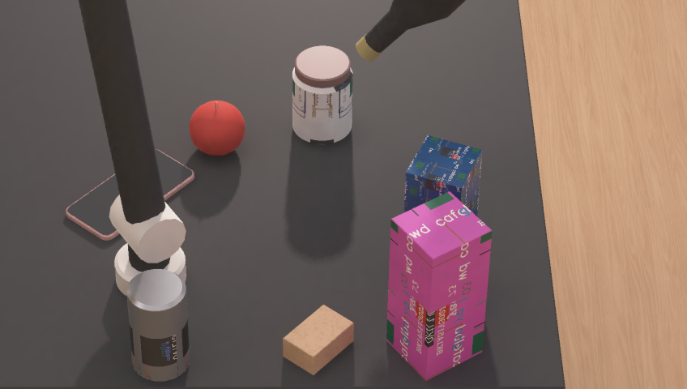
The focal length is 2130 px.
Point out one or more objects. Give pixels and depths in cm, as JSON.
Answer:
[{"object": "jar", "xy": [322, 95], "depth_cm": 266.5}]

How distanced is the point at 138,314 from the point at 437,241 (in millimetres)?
340

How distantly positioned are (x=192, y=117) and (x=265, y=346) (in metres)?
0.366

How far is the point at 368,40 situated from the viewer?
2.571 meters

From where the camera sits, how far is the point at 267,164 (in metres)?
2.698

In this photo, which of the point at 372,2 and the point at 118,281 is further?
the point at 372,2

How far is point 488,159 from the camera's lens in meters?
2.711

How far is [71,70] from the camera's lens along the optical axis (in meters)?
2.833

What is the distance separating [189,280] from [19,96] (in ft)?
1.371

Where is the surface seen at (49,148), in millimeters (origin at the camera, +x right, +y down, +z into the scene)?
(-375, -58, 2715)

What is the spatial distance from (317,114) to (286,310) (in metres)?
0.301

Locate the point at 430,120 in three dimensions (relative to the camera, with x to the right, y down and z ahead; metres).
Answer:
(0.113, -0.096, 2.766)

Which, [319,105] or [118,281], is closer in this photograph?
[118,281]

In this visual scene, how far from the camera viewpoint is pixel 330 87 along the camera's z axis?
8.733 ft

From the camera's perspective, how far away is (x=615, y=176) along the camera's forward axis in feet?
12.982

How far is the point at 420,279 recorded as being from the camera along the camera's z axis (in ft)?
7.670

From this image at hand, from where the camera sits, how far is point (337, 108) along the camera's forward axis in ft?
8.813

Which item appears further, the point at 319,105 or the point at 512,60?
the point at 512,60
